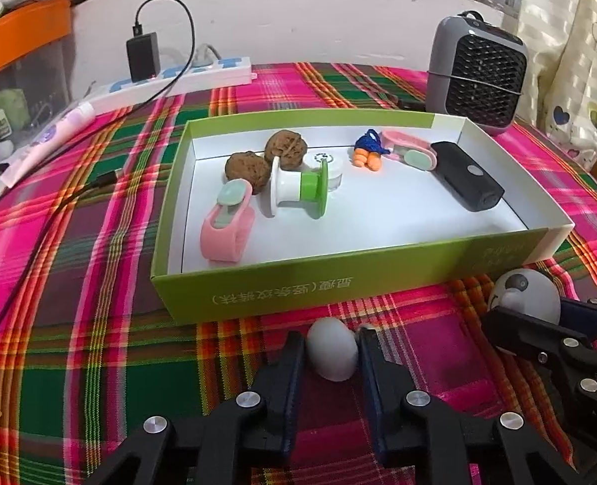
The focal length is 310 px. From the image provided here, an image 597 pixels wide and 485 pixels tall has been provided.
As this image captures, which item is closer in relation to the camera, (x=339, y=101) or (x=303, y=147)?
(x=303, y=147)

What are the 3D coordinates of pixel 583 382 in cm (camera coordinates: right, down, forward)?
(8.7, 4.3, 5.7)

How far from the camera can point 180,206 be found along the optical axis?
17.0 centimetres

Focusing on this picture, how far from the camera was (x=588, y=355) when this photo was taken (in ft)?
0.21

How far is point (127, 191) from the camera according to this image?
0.676 feet

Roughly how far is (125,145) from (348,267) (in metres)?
0.26

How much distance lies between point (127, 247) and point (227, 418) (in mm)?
138

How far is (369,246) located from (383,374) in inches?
3.67

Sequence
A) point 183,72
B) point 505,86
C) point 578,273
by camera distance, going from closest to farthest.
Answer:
1. point 578,273
2. point 505,86
3. point 183,72

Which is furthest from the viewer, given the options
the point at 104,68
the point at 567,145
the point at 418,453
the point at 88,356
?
the point at 567,145

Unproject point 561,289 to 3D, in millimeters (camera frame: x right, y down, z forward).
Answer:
(170, 28, 145)

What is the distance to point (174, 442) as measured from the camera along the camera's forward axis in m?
0.06

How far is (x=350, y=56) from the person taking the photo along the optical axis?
1.700 feet

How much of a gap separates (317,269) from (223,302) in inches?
1.64

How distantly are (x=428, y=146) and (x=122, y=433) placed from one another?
27.2 centimetres

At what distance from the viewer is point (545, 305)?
11.0cm

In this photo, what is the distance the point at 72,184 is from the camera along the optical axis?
0.22 m

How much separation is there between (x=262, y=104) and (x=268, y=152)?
0.480ft

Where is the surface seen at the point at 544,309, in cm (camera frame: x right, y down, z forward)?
(11.6, 3.0, 10.9)

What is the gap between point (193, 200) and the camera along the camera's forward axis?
0.635 ft

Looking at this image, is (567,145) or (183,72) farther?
(567,145)

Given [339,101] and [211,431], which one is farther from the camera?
[339,101]

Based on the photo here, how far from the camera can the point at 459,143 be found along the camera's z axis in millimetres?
252
